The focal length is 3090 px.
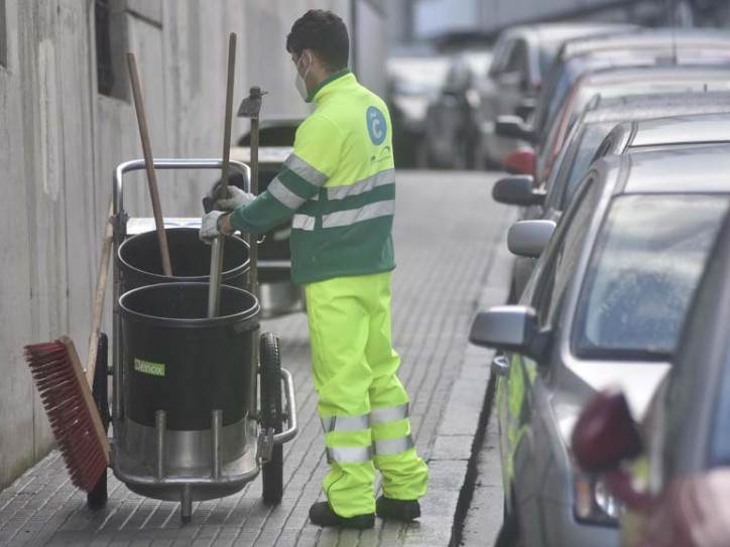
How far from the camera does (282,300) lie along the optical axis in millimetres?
17563

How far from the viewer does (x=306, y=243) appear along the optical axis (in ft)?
35.1

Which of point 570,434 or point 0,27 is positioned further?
point 0,27

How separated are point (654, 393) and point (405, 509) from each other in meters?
4.40

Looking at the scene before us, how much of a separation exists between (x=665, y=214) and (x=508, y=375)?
34.7 inches

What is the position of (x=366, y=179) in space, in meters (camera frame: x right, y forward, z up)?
(0.01, 10.64, 0.32)

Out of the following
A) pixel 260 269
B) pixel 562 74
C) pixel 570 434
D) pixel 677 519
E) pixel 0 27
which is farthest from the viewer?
pixel 562 74

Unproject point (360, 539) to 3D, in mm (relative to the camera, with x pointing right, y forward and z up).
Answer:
(-16, 10729, -924)

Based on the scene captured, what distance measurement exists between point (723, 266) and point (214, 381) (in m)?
4.61

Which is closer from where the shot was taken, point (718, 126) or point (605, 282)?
point (605, 282)

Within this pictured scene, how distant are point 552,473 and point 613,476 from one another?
764 mm

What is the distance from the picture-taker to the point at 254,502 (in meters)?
11.8

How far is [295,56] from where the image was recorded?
10.9m

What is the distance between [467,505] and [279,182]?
246 cm

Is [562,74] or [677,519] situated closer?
[677,519]

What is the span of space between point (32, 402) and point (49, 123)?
4.20 ft

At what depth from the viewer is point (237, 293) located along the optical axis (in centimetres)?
1086

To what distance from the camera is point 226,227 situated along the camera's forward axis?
10500mm

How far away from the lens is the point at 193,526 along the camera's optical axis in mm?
11153

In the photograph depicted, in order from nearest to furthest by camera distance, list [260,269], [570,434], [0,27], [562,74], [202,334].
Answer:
[570,434] < [202,334] < [0,27] < [260,269] < [562,74]

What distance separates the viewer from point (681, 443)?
570 centimetres

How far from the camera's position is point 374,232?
1070 cm

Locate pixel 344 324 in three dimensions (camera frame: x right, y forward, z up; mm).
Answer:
(-71, 10592, -176)
